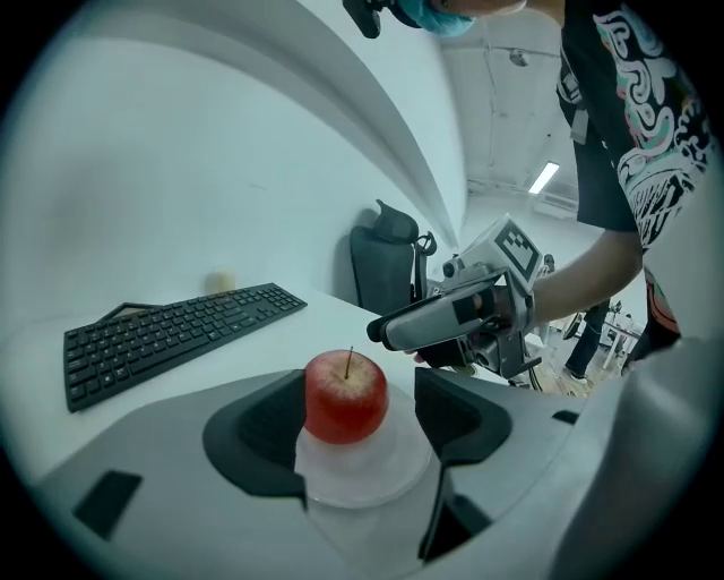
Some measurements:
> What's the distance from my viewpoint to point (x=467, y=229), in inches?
153.7 in
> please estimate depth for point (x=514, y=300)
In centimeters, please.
11.9 cm
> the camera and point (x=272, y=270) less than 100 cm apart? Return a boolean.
true
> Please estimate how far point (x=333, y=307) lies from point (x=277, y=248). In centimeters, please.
23.8 cm
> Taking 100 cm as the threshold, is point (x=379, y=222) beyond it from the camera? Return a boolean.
false
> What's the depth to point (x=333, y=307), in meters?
0.465 m
